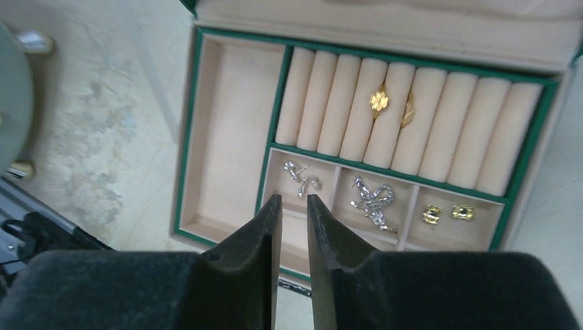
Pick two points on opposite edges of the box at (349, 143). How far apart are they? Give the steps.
Real size: about 22.4 cm
Edges: (182, 143), (547, 143)
Apparent size = 547 - 182 = 365 px
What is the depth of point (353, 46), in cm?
17.8
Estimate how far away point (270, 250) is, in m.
0.088
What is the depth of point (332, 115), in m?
0.189
